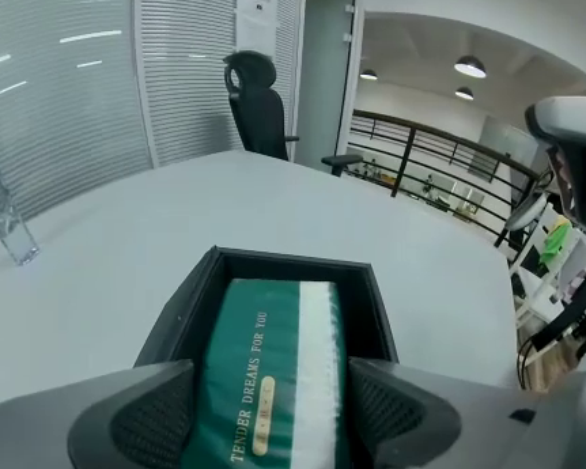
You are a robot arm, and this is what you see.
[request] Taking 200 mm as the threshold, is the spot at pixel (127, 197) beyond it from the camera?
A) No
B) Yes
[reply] B)
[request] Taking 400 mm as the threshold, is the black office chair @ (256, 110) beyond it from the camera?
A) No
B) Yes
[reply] B)
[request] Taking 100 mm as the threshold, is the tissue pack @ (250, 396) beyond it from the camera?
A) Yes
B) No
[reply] B)
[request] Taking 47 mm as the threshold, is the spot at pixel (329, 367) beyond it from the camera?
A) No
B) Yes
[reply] B)
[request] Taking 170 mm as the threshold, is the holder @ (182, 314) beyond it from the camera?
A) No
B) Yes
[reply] A)
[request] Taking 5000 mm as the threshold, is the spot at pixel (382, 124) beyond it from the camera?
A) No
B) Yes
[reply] A)
